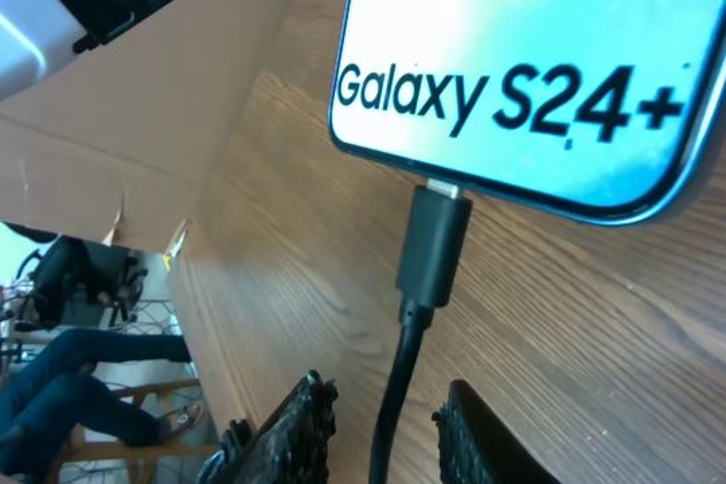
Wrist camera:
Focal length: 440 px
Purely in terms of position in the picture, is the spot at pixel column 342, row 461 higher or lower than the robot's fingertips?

In the picture, the spot at pixel column 342, row 461 appears lower than the robot's fingertips.

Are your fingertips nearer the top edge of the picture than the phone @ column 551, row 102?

No.

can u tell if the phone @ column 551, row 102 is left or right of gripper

The phone @ column 551, row 102? right.

